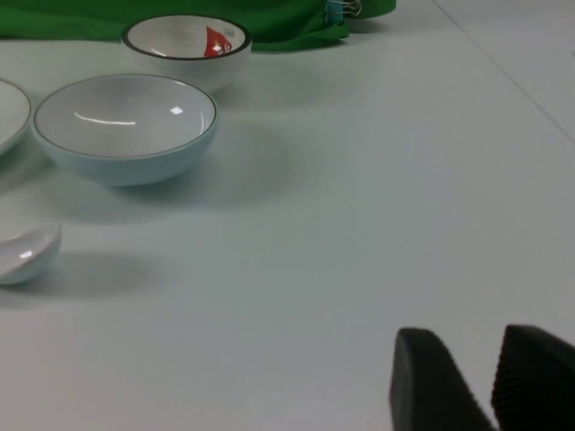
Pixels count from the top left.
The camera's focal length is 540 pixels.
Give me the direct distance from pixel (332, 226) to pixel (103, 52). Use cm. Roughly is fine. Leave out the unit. 35
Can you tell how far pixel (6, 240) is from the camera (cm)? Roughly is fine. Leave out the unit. 33
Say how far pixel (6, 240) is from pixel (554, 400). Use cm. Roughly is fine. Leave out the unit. 33
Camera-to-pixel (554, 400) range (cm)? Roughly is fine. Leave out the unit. 9
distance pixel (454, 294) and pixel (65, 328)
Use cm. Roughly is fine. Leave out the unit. 22
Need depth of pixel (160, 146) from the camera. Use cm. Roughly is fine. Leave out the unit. 43
